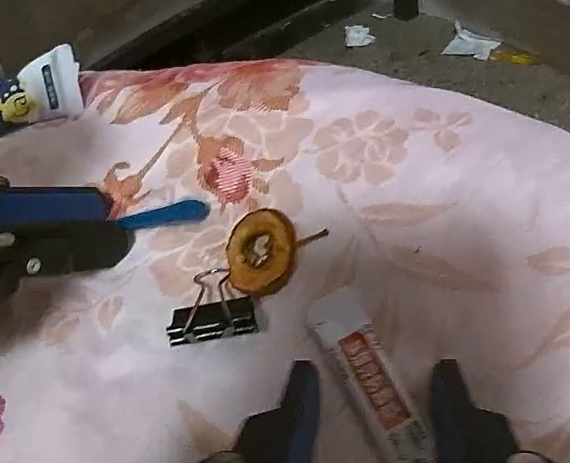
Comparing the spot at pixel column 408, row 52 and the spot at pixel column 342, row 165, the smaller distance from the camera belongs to the spot at pixel column 342, row 165.
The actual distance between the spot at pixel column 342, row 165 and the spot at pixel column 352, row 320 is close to 5.6 centimetres.
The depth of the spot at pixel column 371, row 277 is 13.6 centimetres.
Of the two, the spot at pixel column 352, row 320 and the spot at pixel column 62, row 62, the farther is the spot at pixel column 62, row 62.
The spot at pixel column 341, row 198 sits 15.3 centimetres from the camera.
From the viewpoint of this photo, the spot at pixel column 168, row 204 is 17.6 centimetres away.
